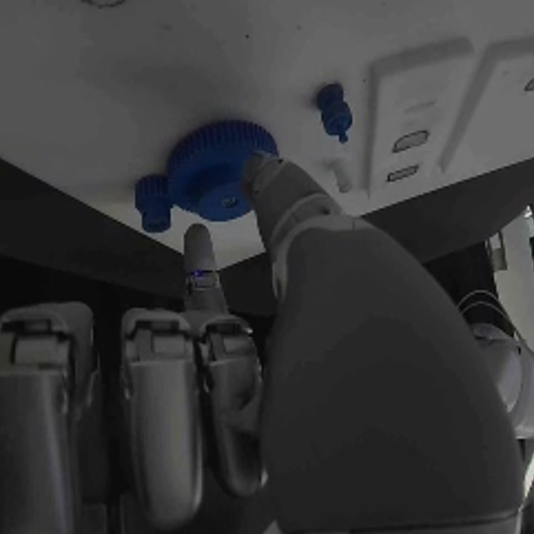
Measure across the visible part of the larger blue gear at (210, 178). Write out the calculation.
Actual span ≈ 4.6 cm
Edge pixels: (195, 212), (238, 122)
Span in pixels = sqrt((238 - 195)^2 + (212 - 122)^2) = 100 px
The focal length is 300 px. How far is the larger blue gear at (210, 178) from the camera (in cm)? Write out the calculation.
Depth = focal length * actual span / span in pixels = 300 * 4.6 / 100 = 13.8 cm
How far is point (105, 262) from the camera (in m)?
0.24
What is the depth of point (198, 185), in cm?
14.4
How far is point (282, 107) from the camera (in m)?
0.13
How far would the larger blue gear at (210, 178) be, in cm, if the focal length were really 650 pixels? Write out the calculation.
Depth = focal length * actual span / span in pixels = 650 * 4.6 / 100 = 29.9 cm
